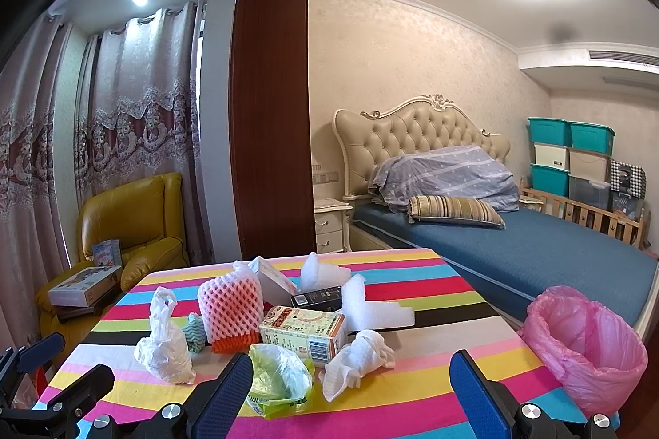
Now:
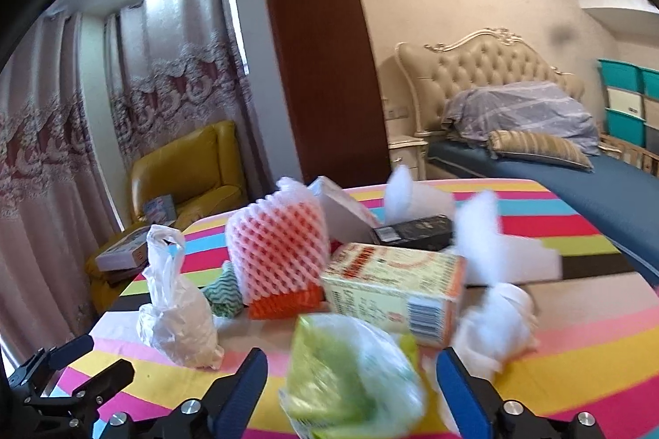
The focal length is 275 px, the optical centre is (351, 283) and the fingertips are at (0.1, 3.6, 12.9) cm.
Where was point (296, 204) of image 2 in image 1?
[244, 280]
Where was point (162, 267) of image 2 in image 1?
[160, 313]
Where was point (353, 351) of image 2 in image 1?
[279, 363]
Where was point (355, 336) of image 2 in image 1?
[277, 356]
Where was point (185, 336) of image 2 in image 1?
[174, 359]
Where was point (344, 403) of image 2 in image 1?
[274, 390]
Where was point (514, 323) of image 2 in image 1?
[367, 351]
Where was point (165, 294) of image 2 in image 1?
[162, 331]
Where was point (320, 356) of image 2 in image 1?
[261, 366]
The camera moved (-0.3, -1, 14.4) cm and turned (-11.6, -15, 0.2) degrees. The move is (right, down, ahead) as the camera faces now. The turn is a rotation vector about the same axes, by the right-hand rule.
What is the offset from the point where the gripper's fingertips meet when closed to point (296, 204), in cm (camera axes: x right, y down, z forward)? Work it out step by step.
Same point in image 1: (244, 280)
Lens distortion: too large to triangulate
Depth by eye ≈ 21.9 cm
Right of the camera ≈ -4.6 cm
Down from the camera ≈ -6.6 cm
Offset = (right, down, depth) - fingertips = (-4.6, -6.6, 21.9) - (0.1, 3.6, 12.9) = (-4.7, -10.2, 9.0) cm
Would closing now pinch that exact spot? no
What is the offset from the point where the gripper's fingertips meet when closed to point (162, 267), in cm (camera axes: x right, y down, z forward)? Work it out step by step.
Same point in image 1: (160, 313)
Lens distortion: too large to triangulate
Depth by eye ≈ 16.5 cm
Right of the camera ≈ -13.8 cm
Down from the camera ≈ -1.2 cm
Offset = (right, down, depth) - fingertips = (-13.8, -1.2, 16.5) - (0.1, 3.6, 12.9) = (-13.9, -4.8, 3.6) cm
Would closing now pinch that exact spot? no
